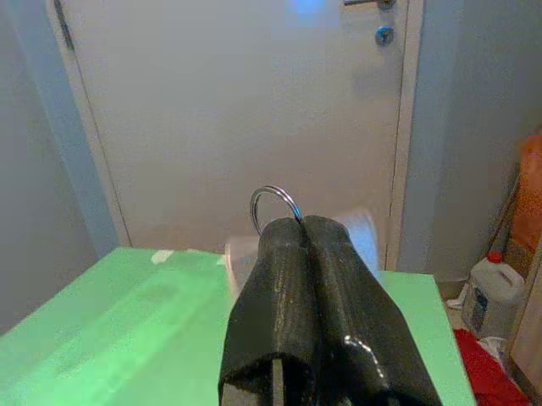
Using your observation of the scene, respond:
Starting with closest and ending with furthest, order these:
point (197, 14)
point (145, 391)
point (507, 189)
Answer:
point (145, 391)
point (197, 14)
point (507, 189)

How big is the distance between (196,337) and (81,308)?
0.193m

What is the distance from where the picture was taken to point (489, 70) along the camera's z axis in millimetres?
890

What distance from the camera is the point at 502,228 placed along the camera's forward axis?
1046mm

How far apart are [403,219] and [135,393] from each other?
2.950 feet

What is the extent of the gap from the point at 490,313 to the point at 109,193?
116.9 cm

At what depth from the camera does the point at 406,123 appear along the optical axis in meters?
0.944

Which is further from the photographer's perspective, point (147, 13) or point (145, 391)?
point (147, 13)

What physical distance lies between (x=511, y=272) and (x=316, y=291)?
110.8cm

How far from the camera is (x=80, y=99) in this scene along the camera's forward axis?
3.136 feet

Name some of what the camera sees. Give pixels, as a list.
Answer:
- white door (229, 110)
- keys (276, 204)

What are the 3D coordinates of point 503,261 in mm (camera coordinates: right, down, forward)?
(667, 171, 1004)

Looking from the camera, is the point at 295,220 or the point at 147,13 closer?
the point at 295,220

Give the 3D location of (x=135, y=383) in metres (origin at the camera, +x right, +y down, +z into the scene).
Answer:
(-0.158, 0.205, 0.391)

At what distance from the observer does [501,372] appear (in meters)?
0.912

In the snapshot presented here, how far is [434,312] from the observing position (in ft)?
1.559

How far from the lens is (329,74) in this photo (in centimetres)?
90.2

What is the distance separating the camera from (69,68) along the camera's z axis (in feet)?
3.032
